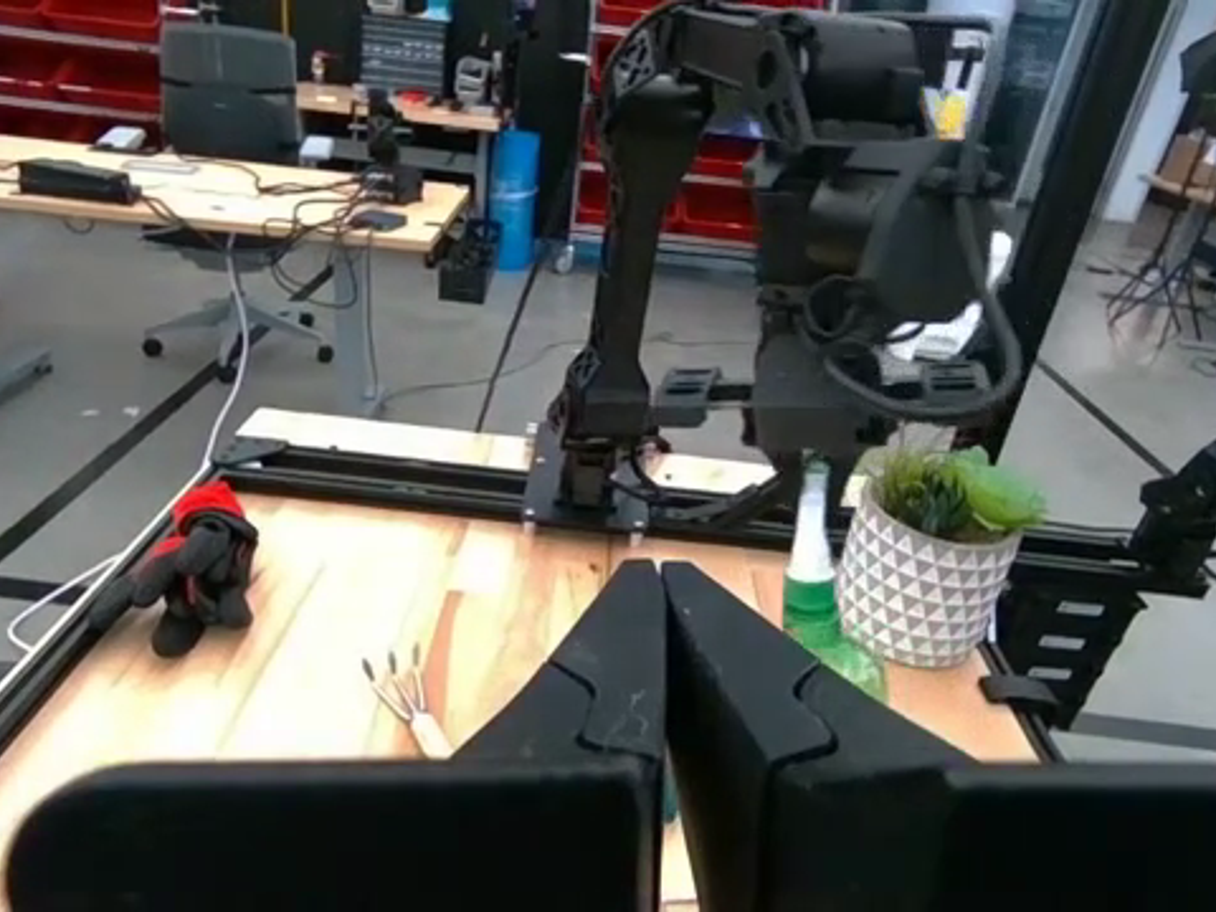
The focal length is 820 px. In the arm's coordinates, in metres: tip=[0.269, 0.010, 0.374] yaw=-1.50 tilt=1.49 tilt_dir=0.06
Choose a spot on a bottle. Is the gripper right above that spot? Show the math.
Bottle: pixel (809, 581)
Spot straight below the gripper: below the picture
Offset right in the picture ≈ 0.136 m
Offset up in the picture ≈ 0.305 m
Picture right, in the arm's axes = (cos(yaw), sin(yaw)) = (cos(-1.50), sin(-1.50)) = (0.071, -0.997)
Picture up, in the arm's axes = (-sin(yaw), cos(yaw)) = (0.997, 0.071)
Move = offset right × picture right + offset up × picture up = 0.136 × (0.071, -0.997) + 0.305 × (0.997, 0.071) = (0.314, -0.114) m
Target = tip + move = (0.269, 0.010) + (0.314, -0.114) = (0.583, -0.104) m
Distance to move = √(0.314² + (-0.114)²) = 0.334 m
Lined up (within 0.02 m)? 0.334 ≥ 0.02, so no
